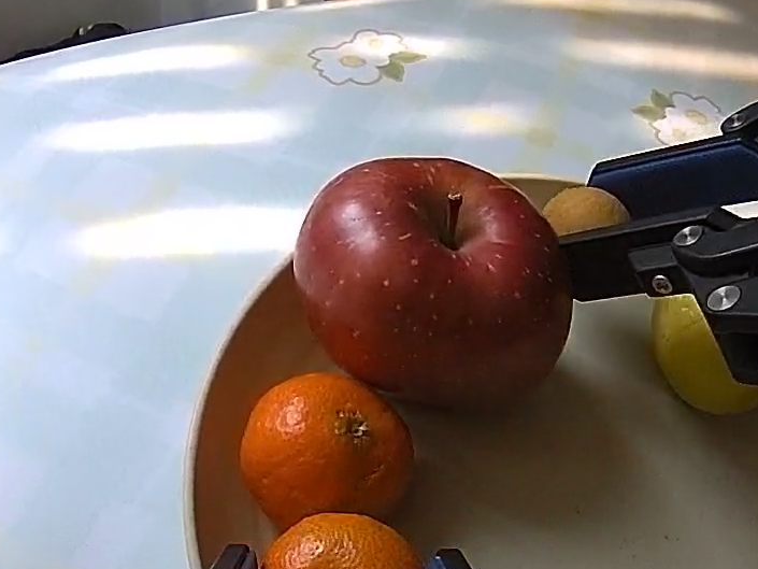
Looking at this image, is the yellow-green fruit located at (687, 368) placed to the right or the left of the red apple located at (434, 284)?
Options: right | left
right
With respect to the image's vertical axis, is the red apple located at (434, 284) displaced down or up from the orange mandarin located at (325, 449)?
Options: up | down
up
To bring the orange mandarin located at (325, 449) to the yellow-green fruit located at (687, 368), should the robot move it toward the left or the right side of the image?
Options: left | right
right
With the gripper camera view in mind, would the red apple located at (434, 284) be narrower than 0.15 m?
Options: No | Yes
Yes
